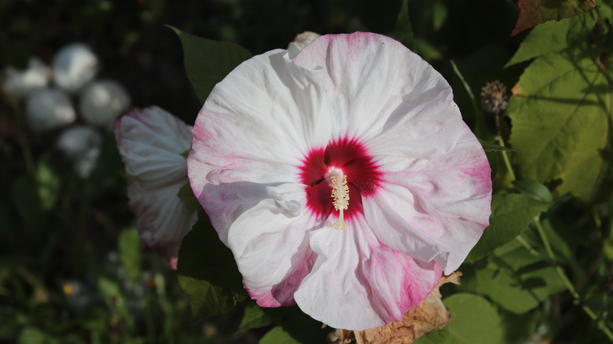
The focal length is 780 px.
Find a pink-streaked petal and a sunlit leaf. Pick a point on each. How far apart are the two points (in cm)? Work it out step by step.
Pink-streaked petal: pixel (383, 93), depth ~ 45.9 cm
Sunlit leaf: pixel (559, 34), depth ~ 54.0 cm
Difference in the image plane ~ 13.8 cm
Depth difference = 54.0 - 45.9 = 8.1 cm
Total distance = sqrt(difference in the image plane**2 + depth difference**2) = sqrt(13.8**2 + 8.1**2) = 16.0 cm
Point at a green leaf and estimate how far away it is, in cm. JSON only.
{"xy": [208, 272], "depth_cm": 51.3}
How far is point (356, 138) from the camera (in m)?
0.484
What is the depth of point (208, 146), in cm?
45.3
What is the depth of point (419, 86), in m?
0.453
